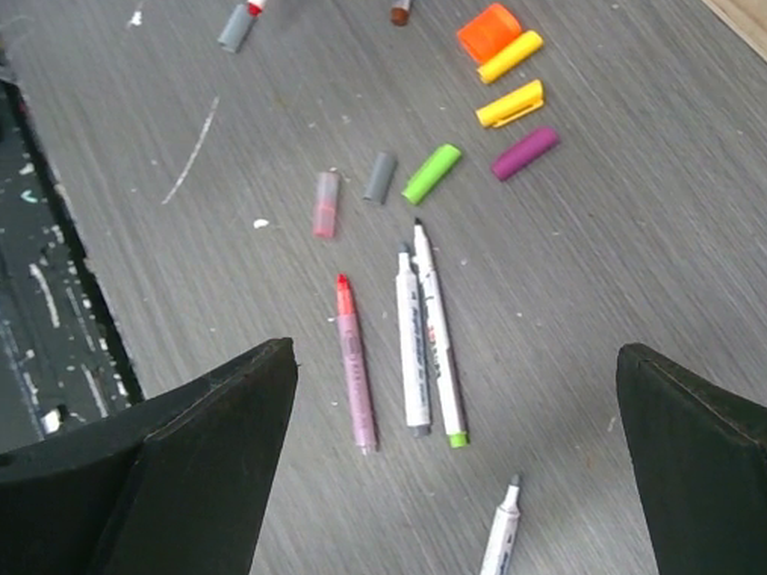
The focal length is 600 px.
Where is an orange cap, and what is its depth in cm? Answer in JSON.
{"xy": [492, 31], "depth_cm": 35.9}
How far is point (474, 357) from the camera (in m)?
0.34
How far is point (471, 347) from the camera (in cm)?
34.0
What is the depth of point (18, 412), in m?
0.38
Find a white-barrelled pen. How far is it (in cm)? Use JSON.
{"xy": [407, 288], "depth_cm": 34.4}
